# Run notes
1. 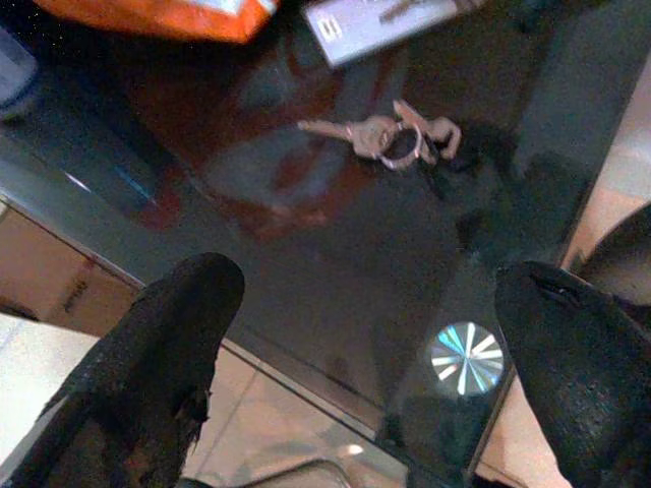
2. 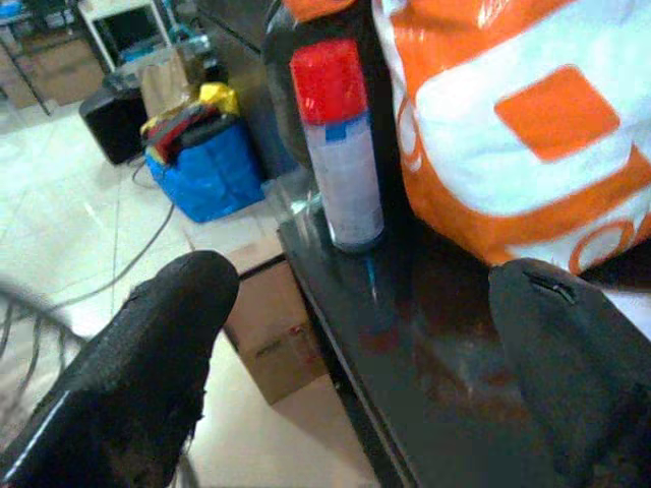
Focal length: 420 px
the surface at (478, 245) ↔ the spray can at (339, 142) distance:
143 mm
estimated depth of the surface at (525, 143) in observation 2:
268 mm
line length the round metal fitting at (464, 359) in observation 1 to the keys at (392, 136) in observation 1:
113 mm
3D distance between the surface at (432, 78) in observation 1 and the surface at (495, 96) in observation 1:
35 mm
